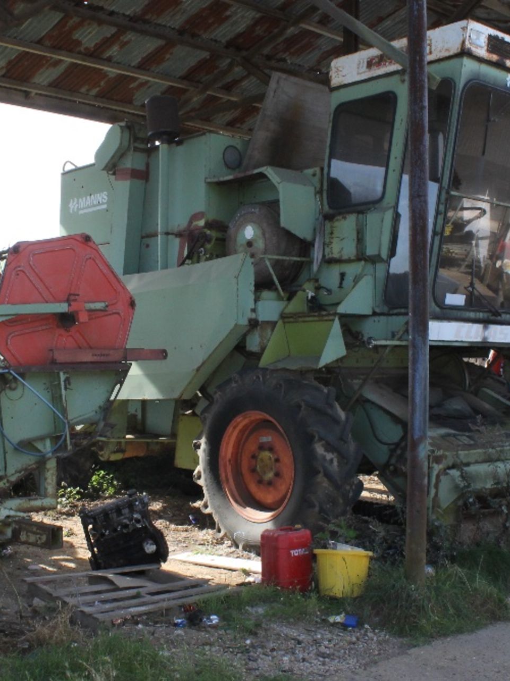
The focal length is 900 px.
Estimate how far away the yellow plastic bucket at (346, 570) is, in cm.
531.6
